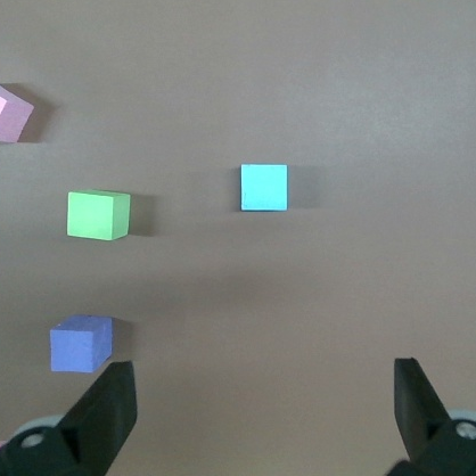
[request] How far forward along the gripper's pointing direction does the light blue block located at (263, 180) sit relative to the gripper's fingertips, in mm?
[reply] 410 millimetres.
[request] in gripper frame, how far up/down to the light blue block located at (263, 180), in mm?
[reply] Up: 43 millimetres.
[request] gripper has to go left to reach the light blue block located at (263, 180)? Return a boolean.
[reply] True
